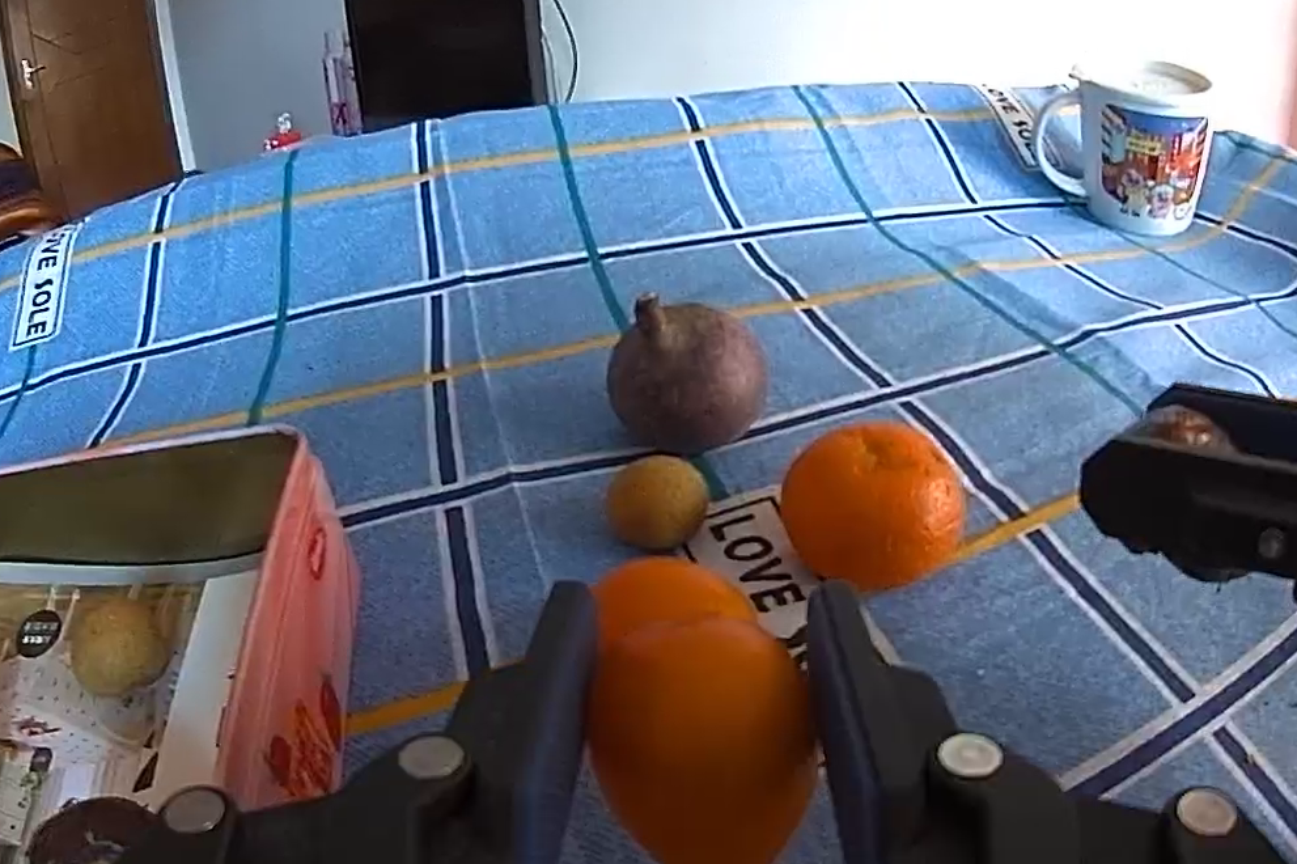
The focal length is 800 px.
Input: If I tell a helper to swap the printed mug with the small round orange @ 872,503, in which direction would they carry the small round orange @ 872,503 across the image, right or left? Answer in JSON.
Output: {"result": "right"}
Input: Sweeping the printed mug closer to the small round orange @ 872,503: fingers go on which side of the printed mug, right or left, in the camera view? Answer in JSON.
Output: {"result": "right"}
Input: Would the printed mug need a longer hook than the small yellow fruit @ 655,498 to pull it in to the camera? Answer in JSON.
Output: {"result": "yes"}
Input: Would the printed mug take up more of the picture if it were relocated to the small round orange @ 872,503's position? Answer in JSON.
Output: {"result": "yes"}
